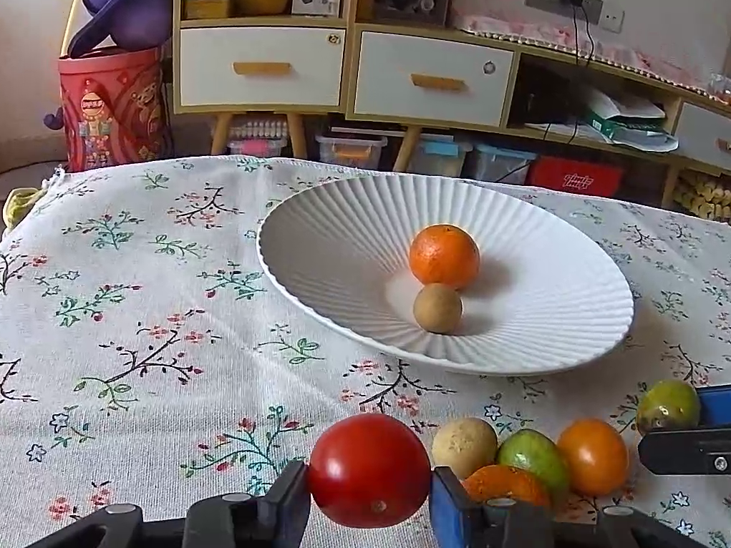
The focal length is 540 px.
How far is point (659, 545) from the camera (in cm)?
8.0
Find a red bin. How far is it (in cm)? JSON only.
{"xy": [117, 108], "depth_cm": 101.4}
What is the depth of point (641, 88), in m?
1.250
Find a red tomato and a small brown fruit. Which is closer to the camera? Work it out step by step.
Red tomato: at (369, 469), depth ≈ 14.0 cm
Small brown fruit: at (437, 308), depth ≈ 27.1 cm
Depths: 14.0 < 27.1
Answer: red tomato
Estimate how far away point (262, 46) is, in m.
0.991
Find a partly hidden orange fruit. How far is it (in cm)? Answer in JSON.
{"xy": [593, 455], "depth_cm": 20.5}
